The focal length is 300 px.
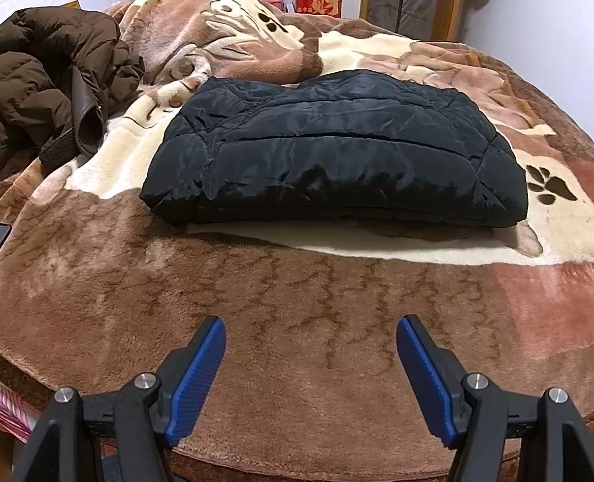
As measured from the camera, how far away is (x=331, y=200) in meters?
0.313

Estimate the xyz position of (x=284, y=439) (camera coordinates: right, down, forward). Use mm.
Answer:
(-11, 150, 194)

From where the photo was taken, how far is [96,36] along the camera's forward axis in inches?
16.72

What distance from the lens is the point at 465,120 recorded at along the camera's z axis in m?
0.358

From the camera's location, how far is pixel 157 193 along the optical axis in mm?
319

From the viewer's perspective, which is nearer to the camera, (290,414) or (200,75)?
(290,414)

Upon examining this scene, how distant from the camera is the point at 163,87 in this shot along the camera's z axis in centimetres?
55.2

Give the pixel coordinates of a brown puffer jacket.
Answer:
(51, 74)

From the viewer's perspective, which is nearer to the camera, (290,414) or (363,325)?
(290,414)

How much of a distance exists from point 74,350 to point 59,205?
290mm

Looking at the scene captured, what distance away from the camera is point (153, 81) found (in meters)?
0.646

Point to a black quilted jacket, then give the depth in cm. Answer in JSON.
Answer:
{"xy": [334, 146], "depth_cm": 30.6}

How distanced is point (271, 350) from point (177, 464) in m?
0.131

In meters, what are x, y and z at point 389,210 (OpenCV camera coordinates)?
(0.102, -0.033, 0.322)

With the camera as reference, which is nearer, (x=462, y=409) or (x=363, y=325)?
(x=462, y=409)

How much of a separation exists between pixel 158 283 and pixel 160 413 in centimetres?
24.9

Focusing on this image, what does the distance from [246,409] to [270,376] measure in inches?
1.38

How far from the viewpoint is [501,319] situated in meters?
0.265

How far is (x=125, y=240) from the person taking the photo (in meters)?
0.342
